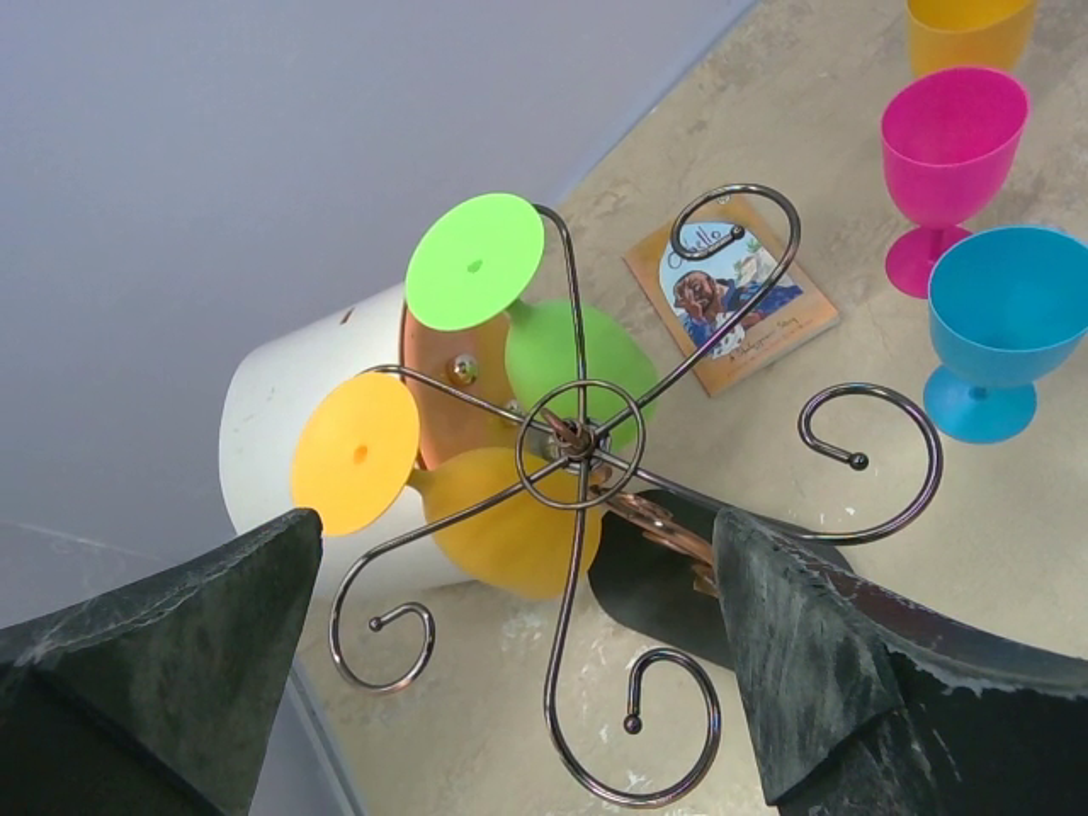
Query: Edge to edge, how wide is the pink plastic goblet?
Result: Measured across, the pink plastic goblet comes to 79 mm.
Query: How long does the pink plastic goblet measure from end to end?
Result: Taking its longest dimension, the pink plastic goblet measures about 179 mm.
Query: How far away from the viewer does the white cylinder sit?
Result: The camera sees the white cylinder at a depth of 469 mm.
